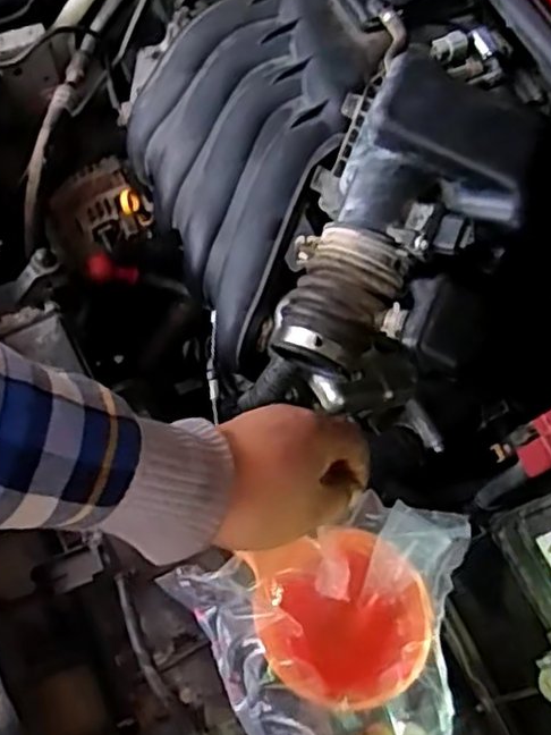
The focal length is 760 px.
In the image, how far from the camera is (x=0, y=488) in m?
0.32

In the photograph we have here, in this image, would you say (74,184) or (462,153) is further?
(74,184)

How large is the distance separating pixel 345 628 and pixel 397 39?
51.6 cm

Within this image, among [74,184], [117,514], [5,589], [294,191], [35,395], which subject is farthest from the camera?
[74,184]

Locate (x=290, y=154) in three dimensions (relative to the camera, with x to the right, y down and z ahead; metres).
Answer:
(0.014, -0.196, 0.704)

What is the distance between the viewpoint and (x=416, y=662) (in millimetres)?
463

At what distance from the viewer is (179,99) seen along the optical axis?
77.4 cm

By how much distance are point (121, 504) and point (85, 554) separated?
0.27 meters

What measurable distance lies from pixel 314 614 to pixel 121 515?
0.21m

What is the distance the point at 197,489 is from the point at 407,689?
200 mm

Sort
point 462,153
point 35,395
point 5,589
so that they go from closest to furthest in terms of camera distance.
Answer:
1. point 35,395
2. point 462,153
3. point 5,589

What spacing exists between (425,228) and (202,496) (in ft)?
0.99

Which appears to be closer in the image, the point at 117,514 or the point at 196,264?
the point at 117,514

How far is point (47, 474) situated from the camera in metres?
0.33

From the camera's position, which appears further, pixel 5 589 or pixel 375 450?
pixel 375 450

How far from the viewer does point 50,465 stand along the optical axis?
1.073ft

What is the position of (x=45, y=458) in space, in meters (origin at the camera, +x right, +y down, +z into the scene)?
(-0.099, 0.039, 0.326)

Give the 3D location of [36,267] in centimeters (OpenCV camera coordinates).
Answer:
(-22.5, -9.4, 71.5)

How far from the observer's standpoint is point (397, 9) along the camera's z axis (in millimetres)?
716

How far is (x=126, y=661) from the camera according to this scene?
588 mm

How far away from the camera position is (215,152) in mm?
734

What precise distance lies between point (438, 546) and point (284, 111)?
441mm

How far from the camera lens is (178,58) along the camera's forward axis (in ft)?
2.54
